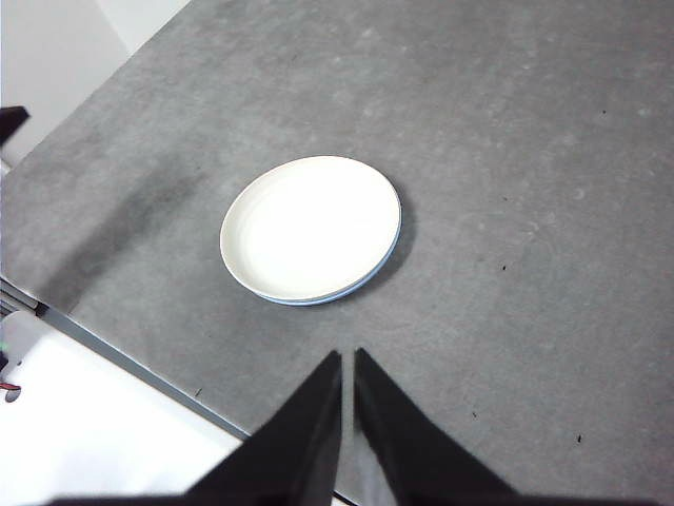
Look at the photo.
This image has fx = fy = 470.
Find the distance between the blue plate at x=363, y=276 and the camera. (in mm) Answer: 476mm.
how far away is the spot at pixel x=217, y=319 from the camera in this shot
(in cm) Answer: 52cm.
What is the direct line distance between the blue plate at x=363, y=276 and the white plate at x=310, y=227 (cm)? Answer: 11cm.
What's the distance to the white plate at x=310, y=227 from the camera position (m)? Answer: 0.55m.
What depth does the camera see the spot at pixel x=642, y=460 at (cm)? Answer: 36cm.
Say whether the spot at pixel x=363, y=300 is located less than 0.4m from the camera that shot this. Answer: No.
